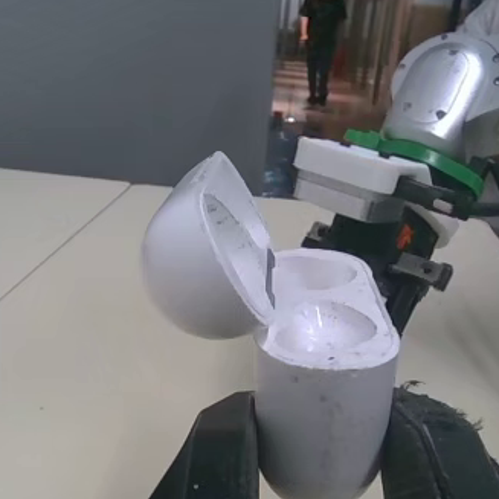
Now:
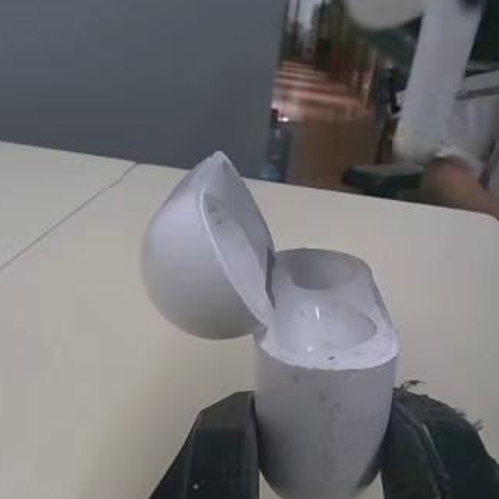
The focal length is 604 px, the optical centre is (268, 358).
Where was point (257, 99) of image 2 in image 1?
[254, 106]
